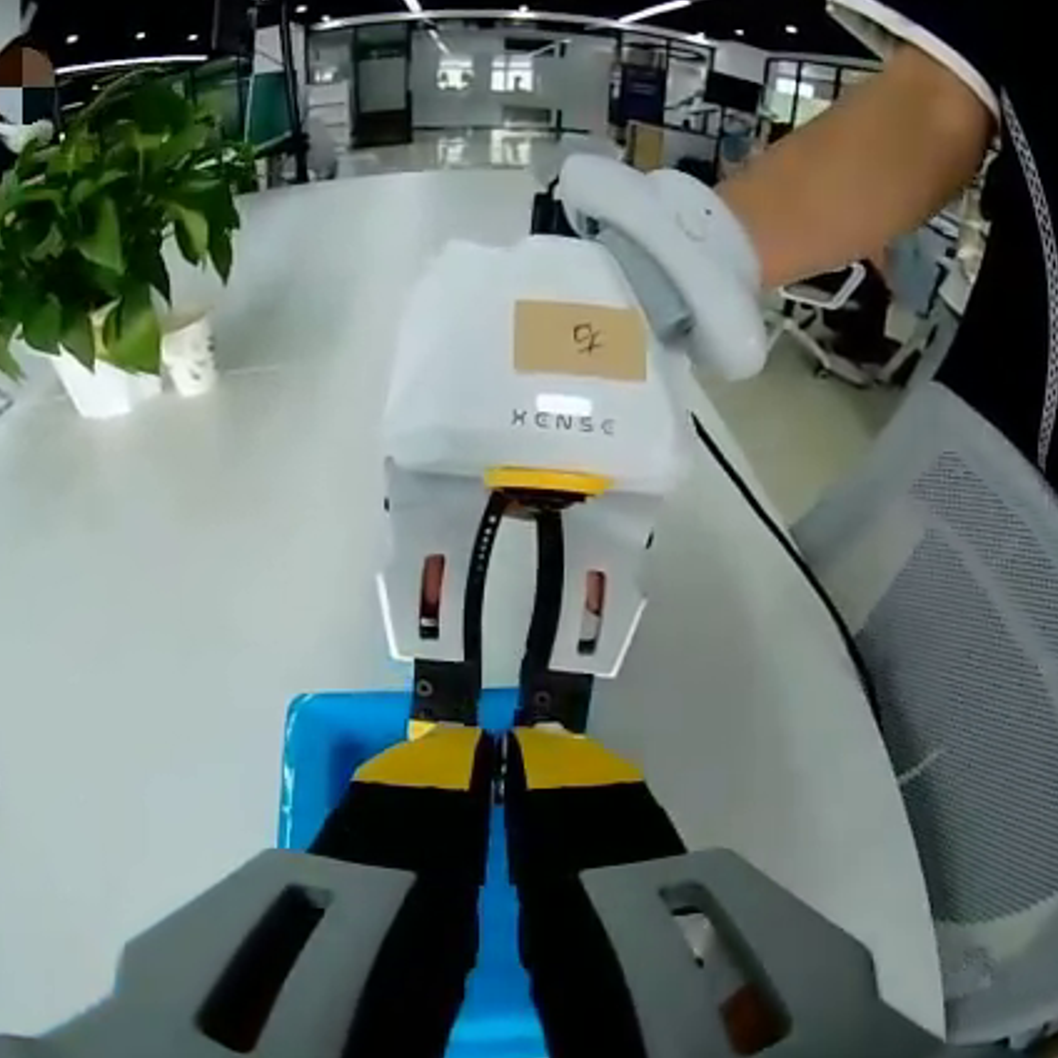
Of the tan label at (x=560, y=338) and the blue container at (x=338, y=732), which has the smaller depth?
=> the tan label
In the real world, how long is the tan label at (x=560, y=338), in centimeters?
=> 2.5 centimeters
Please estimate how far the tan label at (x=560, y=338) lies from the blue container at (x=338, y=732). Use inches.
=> 8.7 inches
